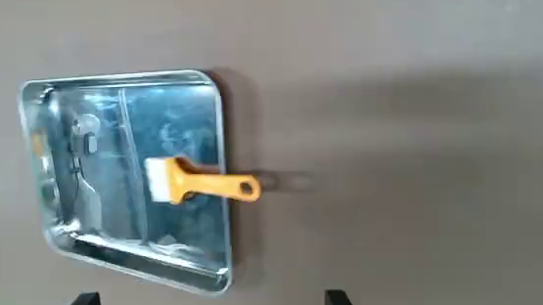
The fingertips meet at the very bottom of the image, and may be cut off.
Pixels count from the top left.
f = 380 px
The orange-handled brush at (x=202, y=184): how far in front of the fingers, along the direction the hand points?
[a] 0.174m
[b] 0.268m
a
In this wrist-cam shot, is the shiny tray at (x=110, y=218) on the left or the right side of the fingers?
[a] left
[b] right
a
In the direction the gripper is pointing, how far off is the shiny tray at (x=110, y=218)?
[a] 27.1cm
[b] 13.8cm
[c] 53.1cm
a
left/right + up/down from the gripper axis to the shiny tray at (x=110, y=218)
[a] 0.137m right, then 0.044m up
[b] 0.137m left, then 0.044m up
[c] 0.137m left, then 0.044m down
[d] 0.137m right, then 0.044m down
c
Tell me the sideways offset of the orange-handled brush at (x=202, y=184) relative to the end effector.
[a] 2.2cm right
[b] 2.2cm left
b
